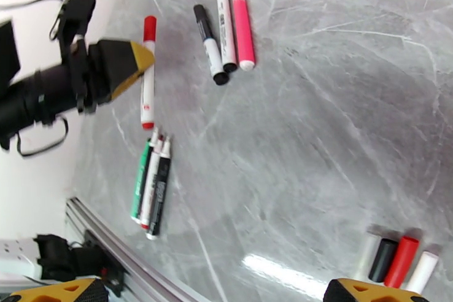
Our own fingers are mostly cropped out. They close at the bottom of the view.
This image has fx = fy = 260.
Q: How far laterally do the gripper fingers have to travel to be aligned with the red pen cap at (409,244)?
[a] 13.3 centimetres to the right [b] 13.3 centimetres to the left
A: a
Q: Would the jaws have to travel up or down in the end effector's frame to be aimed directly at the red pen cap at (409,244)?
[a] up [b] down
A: b
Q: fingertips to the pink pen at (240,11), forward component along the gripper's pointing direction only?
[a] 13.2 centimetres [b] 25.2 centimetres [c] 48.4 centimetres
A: b
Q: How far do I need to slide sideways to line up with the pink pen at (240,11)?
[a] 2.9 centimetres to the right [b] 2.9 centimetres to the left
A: a
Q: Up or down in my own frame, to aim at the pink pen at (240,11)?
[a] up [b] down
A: a
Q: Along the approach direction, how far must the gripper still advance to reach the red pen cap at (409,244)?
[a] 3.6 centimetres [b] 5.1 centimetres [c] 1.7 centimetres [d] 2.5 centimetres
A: a
